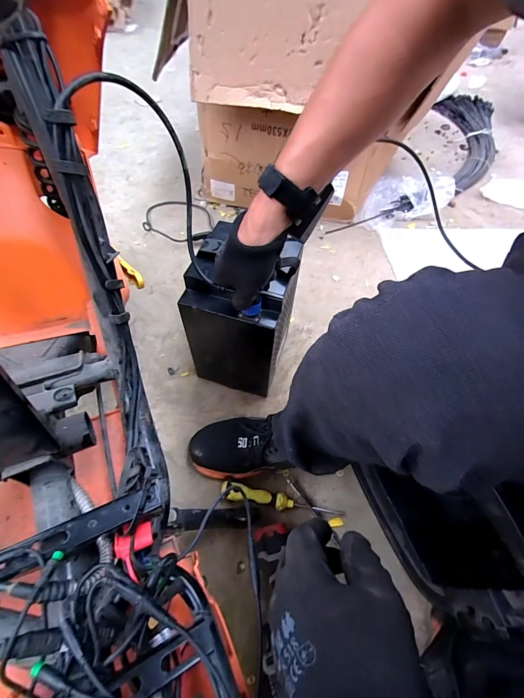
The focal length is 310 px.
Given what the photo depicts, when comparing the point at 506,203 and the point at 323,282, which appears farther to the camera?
the point at 506,203

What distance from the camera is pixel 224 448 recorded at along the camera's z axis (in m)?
0.51

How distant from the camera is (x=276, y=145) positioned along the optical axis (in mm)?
836

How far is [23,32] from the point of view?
0.24 metres

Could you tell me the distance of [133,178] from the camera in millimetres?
1107

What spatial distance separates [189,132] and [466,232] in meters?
1.18

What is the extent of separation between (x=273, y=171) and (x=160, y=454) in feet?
1.05

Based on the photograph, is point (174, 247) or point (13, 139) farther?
point (174, 247)

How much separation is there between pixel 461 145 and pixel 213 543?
1735 millimetres

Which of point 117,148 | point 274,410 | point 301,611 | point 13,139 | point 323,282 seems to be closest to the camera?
point 301,611

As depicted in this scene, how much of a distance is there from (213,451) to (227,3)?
2.908 ft

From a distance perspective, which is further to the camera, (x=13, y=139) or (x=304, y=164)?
(x=13, y=139)

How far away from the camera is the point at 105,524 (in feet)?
0.92

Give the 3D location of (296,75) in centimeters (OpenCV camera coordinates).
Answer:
(7.7, -60.7, 68.6)

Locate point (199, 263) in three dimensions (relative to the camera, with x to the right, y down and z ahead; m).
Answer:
(-0.095, -0.130, 0.470)

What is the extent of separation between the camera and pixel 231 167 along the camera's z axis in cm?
89.9

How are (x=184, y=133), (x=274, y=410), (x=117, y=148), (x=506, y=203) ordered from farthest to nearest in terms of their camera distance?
(x=184, y=133), (x=117, y=148), (x=506, y=203), (x=274, y=410)

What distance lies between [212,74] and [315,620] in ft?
3.10

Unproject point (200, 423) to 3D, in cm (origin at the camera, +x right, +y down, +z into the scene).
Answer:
(-12.1, 14.7, 60.4)

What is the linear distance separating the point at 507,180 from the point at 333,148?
1.27 m

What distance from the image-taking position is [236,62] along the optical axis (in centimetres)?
68.4

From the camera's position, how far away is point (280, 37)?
25.50 inches

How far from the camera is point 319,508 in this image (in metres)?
0.52
